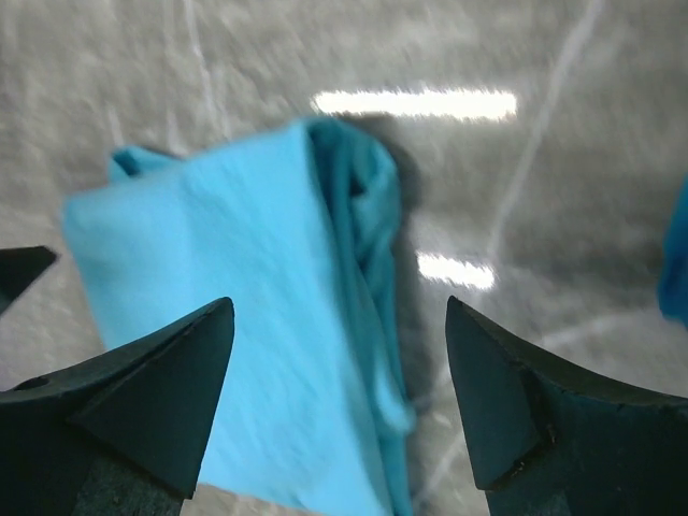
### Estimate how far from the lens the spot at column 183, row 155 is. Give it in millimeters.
252 millimeters

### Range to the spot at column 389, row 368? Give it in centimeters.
19.5 centimeters

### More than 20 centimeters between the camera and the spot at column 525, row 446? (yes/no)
no

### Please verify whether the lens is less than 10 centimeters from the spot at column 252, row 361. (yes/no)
no

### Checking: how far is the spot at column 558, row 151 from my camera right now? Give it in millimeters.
146 millimeters

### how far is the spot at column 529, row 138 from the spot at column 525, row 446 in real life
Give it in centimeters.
11.0 centimeters

